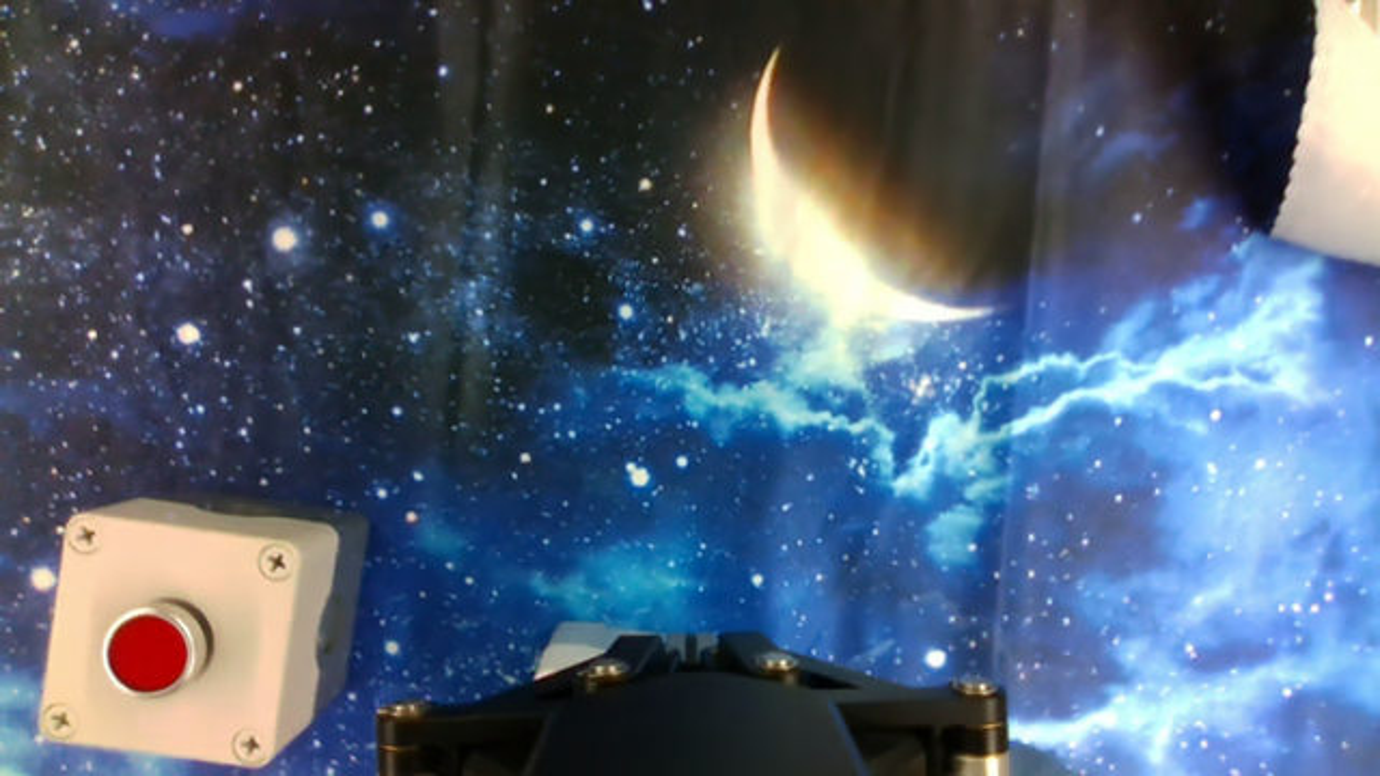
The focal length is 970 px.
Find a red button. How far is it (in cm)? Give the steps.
Position in the image: (145, 647)
Opposite edges: (108, 666), (188, 640)
Apparent size = √((188 − 108)² + (666 − 640)²) = 84 px
Actual size ≈ 2.5 cm
Distance = focal length × actual size ÷ apparent size = 970 × 2.5 ÷ 84 = 28.9 cm
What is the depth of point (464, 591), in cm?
39.8
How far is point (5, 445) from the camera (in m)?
0.388
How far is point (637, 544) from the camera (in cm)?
40.1
